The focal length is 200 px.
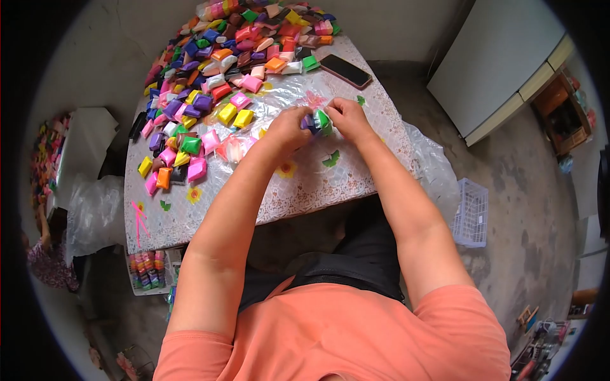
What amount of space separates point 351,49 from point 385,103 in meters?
0.281

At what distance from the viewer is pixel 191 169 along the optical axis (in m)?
0.434

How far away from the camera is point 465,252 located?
1051 mm

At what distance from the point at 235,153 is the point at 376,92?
431 millimetres

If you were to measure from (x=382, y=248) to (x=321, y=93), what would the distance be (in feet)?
1.485

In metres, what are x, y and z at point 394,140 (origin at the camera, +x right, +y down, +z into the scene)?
(0.207, -0.140, 0.477)

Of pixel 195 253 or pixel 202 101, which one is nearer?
pixel 195 253

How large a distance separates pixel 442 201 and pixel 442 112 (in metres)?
1.351

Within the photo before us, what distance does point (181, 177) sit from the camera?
0.433 metres

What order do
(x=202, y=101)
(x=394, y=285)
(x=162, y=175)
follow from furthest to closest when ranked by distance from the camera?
1. (x=202, y=101)
2. (x=162, y=175)
3. (x=394, y=285)

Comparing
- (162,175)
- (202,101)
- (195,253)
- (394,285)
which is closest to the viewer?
(195,253)

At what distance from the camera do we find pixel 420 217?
0.268 meters

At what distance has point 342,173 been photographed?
0.450m

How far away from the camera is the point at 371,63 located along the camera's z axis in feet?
3.866

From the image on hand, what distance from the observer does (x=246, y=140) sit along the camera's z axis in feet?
1.345

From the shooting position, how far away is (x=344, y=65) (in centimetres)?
78.5

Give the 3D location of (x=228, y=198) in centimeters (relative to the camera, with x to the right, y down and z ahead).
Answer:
(-12.0, 0.7, 25.1)

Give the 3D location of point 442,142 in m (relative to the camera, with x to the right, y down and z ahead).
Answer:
(0.992, -0.406, 1.274)

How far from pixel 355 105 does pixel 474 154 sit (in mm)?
1657

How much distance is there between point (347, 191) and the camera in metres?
0.441

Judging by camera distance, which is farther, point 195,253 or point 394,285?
point 394,285

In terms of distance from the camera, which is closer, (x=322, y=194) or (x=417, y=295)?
(x=417, y=295)

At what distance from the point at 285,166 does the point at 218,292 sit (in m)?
0.325
